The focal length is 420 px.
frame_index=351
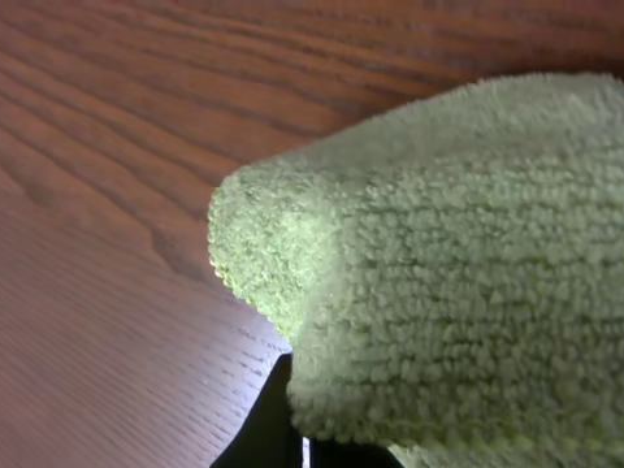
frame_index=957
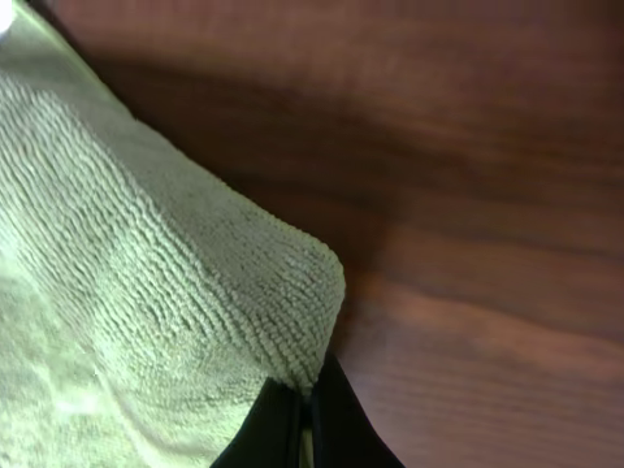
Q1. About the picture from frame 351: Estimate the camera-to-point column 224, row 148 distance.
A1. The camera is 15 cm from point column 224, row 148.

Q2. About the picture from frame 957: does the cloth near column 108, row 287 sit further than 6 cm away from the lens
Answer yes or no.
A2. Yes

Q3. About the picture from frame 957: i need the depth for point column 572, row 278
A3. Roughly 16 cm.

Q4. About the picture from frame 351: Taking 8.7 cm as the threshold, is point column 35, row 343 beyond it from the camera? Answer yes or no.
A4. Yes

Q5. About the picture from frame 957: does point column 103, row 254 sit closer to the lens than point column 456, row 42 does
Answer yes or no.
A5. Yes

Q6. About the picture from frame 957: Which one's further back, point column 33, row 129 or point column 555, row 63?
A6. Point column 555, row 63 sits farther back.

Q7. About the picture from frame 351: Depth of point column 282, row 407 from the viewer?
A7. Roughly 7 cm.

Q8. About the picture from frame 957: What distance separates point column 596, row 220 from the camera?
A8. 16 cm from the camera.

